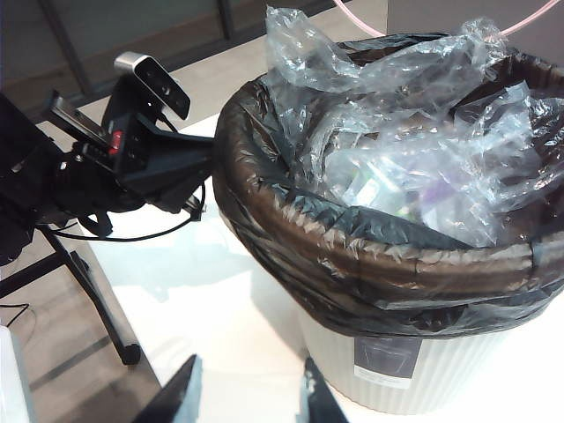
how far do the fingers have to go forward to get to the wrinkled black garbage bag seen at x=361, y=268
Tell me briefly. 86 mm ahead.
Which way should the end effector shift to line up with the wrinkled black garbage bag seen at x=361, y=268, left or right? Tell me briefly. Right for the wrinkled black garbage bag seen at x=361, y=268.
